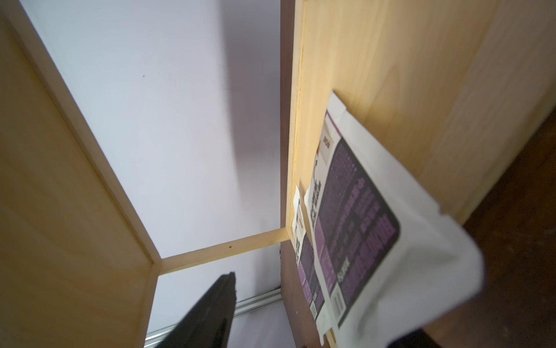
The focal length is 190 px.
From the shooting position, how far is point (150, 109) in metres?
0.310

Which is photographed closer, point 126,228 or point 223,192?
point 126,228

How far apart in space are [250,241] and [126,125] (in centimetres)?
26.5

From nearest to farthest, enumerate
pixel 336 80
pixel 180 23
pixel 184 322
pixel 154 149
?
pixel 184 322 → pixel 336 80 → pixel 180 23 → pixel 154 149

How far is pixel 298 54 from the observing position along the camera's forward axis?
0.173 meters

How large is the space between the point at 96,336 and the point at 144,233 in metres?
0.101

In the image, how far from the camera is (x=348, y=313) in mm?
113

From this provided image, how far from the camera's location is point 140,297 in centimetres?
21.4

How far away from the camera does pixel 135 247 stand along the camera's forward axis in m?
0.218

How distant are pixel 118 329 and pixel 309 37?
0.284 m

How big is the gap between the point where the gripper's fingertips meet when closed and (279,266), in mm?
626

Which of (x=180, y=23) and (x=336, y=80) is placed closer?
(x=336, y=80)

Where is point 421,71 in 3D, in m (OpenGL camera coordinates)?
(0.054, 0.038, -0.077)

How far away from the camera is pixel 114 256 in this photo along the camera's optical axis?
182mm

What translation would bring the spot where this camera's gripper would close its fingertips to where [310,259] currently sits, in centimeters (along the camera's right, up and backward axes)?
(2.3, -2.2, -8.5)

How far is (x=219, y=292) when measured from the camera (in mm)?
85

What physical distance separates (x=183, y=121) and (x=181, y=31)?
12.3 centimetres

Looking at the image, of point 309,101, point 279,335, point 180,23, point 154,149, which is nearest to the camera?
point 309,101

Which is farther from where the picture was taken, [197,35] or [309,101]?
[197,35]

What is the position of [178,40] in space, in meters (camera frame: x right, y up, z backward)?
(-0.151, 0.178, -0.275)

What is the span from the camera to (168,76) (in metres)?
0.294

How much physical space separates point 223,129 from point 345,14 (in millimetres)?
294

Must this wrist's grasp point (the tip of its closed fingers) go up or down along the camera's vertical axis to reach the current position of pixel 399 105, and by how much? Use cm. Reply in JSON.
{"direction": "up", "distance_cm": 8.0}

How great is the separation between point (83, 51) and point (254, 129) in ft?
0.823

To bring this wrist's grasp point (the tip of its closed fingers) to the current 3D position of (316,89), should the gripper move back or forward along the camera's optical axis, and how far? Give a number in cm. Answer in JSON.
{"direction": "forward", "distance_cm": 6.3}

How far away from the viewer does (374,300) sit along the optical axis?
8.5 cm

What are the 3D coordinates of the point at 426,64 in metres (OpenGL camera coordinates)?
(0.054, 0.039, -0.074)
